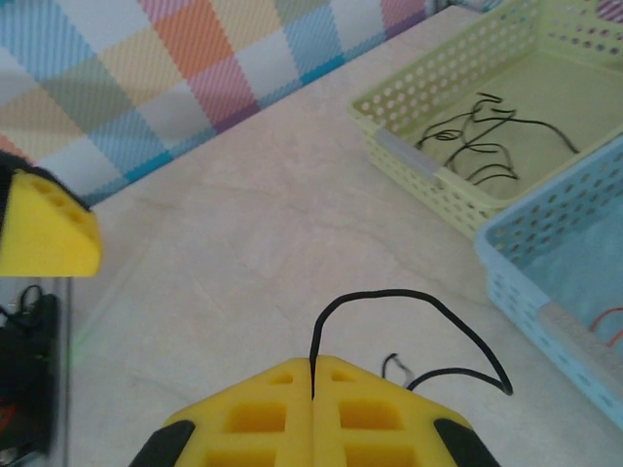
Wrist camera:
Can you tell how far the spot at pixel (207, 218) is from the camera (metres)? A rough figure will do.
0.48

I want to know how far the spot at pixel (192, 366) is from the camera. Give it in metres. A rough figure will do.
0.36

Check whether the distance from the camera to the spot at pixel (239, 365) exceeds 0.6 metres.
no

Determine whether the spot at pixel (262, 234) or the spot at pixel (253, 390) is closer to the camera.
spot at pixel (253, 390)

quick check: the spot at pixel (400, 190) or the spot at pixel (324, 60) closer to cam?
spot at pixel (400, 190)

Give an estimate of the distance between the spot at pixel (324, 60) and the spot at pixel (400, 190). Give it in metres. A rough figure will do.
0.37

